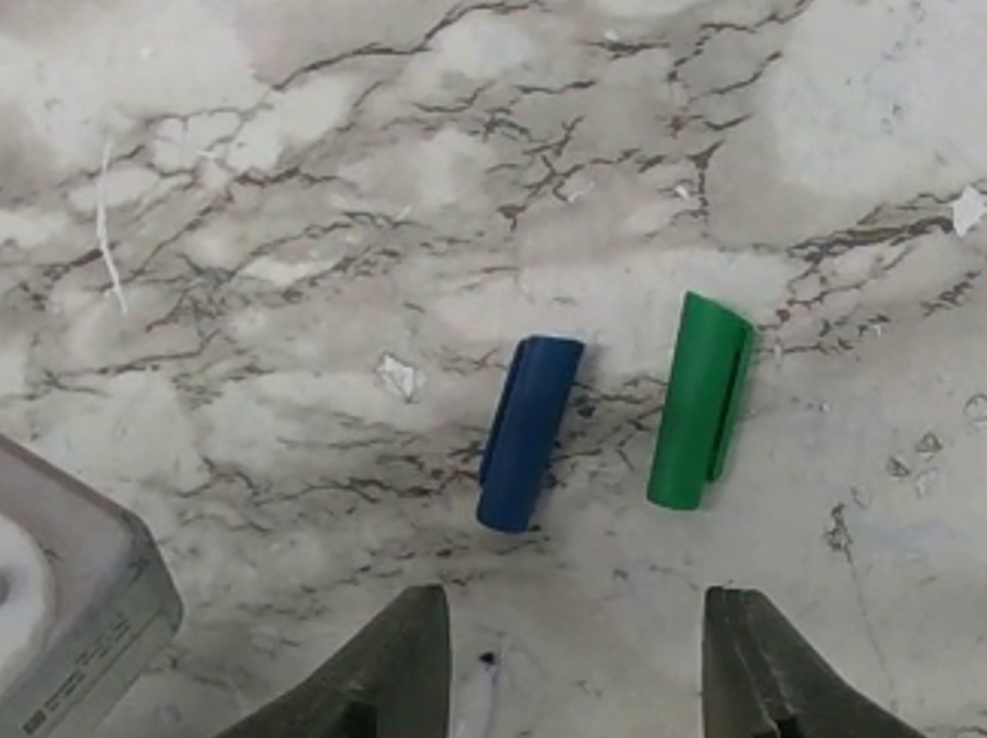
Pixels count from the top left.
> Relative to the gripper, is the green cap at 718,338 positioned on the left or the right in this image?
right
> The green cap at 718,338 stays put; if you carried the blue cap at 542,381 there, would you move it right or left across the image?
right
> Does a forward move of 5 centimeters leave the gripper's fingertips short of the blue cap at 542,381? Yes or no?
yes
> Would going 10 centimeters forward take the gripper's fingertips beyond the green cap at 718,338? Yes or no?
yes
